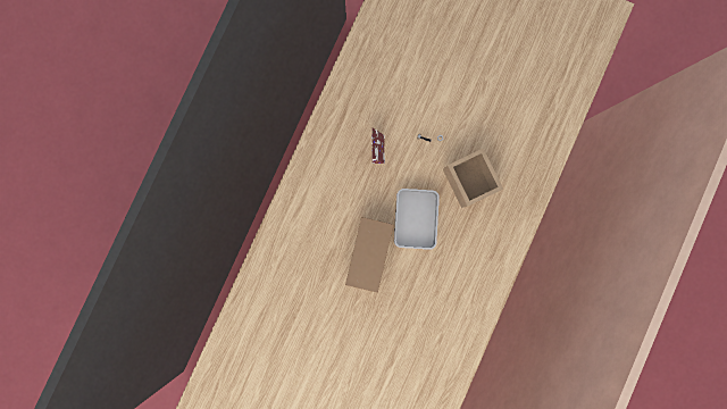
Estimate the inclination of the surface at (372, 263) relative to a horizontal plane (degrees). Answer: 0 deg
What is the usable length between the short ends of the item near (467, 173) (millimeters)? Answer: 81 millimetres
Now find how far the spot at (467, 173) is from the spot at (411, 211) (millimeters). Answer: 154 millimetres
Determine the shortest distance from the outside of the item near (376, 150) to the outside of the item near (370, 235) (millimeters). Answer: 126 millimetres
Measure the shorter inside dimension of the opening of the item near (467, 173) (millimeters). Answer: 69 millimetres
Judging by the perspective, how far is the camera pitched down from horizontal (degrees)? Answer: 87 deg
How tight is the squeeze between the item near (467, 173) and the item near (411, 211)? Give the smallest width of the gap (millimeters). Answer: 38 millimetres
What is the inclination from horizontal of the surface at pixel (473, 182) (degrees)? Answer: 0 deg
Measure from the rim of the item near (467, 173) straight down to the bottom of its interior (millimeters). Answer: 63 millimetres
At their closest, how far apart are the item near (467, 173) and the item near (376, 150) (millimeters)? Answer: 132 millimetres
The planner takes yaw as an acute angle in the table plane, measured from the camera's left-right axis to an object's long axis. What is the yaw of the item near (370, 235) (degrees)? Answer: 77 deg
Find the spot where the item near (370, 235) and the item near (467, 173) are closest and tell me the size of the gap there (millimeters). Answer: 159 millimetres
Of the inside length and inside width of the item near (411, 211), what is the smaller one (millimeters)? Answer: 86 millimetres
